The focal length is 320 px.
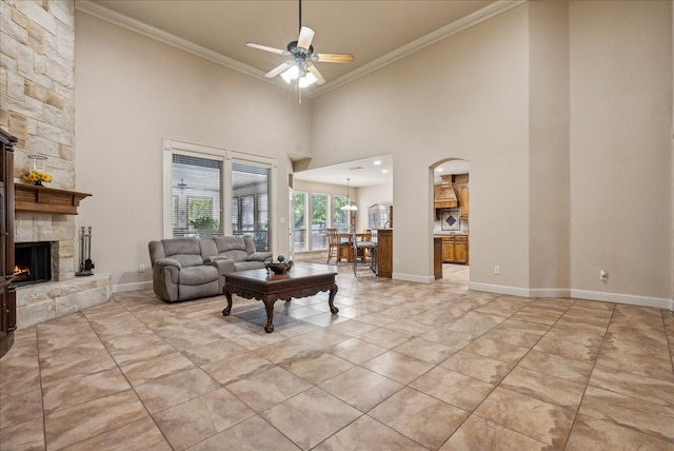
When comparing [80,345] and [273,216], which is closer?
[80,345]

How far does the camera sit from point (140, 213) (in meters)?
5.65

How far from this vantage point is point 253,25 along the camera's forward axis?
5.63m

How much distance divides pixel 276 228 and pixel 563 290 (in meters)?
5.64

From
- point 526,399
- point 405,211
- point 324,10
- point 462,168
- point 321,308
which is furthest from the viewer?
point 462,168

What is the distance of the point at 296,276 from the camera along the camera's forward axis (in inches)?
144

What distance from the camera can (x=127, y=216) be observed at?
5512mm

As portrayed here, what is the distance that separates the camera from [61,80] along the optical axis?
14.5 feet

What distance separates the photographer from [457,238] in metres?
9.57

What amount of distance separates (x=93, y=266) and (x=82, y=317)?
128 cm

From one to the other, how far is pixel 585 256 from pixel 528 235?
0.84 meters

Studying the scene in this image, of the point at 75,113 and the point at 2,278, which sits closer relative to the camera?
the point at 2,278

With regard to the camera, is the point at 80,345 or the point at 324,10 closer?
the point at 80,345

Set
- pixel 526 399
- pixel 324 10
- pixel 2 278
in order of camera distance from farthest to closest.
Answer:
pixel 324 10 > pixel 2 278 > pixel 526 399

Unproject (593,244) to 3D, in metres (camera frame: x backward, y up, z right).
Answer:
(-4.74, -0.28, 3.74)

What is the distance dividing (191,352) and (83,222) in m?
3.69

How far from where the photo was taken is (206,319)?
384 cm

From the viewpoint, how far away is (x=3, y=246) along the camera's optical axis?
279 centimetres

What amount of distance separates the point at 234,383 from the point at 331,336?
3.80 feet

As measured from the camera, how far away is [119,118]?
17.9ft

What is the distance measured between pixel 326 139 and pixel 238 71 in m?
2.45

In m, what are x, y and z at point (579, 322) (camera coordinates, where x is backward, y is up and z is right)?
(-3.61, -1.08, 2.70)

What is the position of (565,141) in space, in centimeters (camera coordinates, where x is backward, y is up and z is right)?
(-489, 126, 343)
